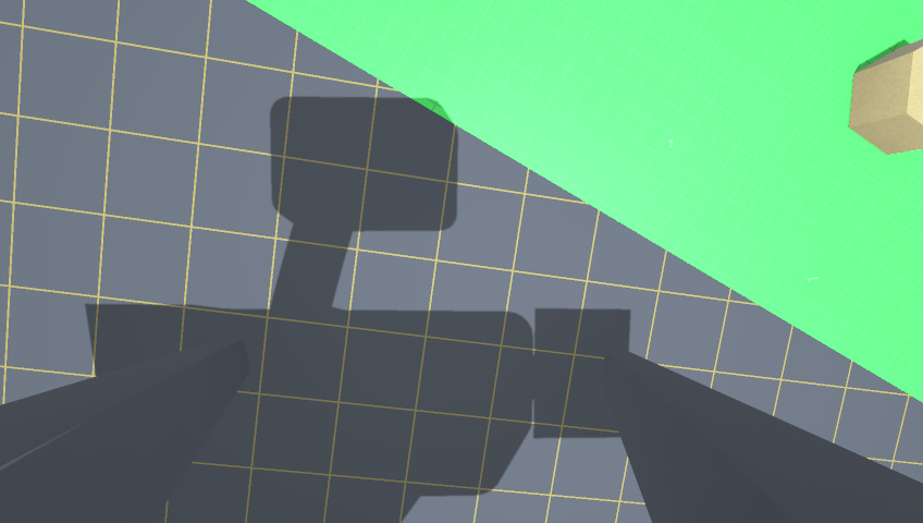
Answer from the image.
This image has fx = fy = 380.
Which sits nearest the claw tips: the spot at pixel (428, 506) or the nut?
Answer:
The spot at pixel (428, 506).
Give the horizontal offset in the image from the fingertips to the spot at pixel (494, 134). Report lengths in mm.
Answer:
Right: 21 mm.
Estimate how far the spot at pixel (907, 242) sits to the left or right of the gripper tips. Report lengths in mm.
Answer:
Right: 176 mm.
What's the along-axis gap between the gripper tips and the spot at pixel (494, 134)? Report lengths in mm.
Answer:
43 mm.
How far in the gripper's pointing direction does the spot at pixel (907, 242) lie beyond the fingertips? Report lengths in mm.
Answer:
46 mm.
